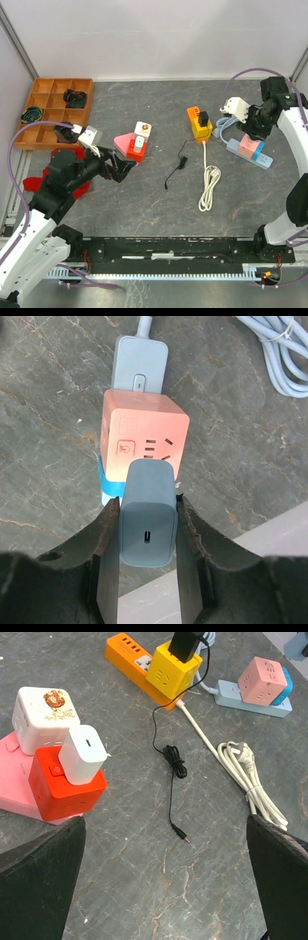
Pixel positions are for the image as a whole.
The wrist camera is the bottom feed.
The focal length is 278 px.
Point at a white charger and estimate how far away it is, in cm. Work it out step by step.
Position in the image: (84, 754)
Opposite edges: (68, 730), (93, 777)
Span in the image = sqrt((93 - 68)^2 + (777 - 730)^2) = 53 px
Actual span: about 4.9 cm
Distance from the camera = focal length * actual span / span in the image = 278 * 4.9 / 53 = 25.7 cm
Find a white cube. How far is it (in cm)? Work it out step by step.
Position in the image: (43, 718)
Opposite edges: (13, 726), (72, 702)
Span in the image = sqrt((72 - 13)^2 + (726 - 702)^2) = 64 px
Actual span: about 7.2 cm
Distance from the camera = focal length * actual span / span in the image = 278 * 7.2 / 64 = 31.3 cm
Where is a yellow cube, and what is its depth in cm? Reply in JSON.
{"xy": [172, 670], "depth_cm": 42.0}
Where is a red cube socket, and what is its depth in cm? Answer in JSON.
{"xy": [62, 786], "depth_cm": 26.9}
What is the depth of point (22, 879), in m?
0.083
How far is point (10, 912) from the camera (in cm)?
7.7
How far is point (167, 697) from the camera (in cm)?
45.9
